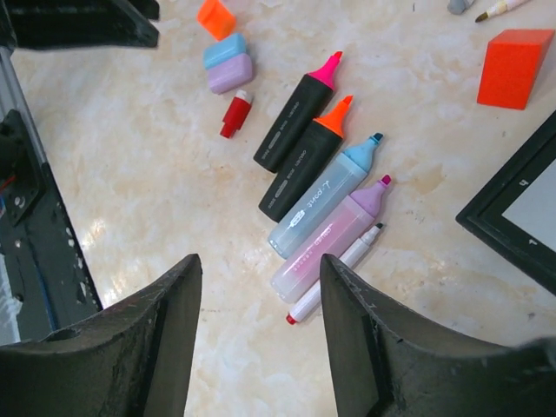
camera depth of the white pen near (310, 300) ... 24 cm
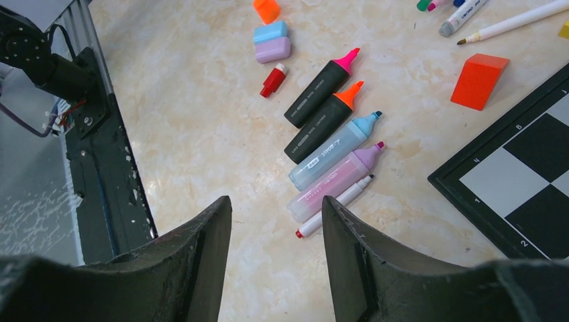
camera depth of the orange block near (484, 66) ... 22 cm
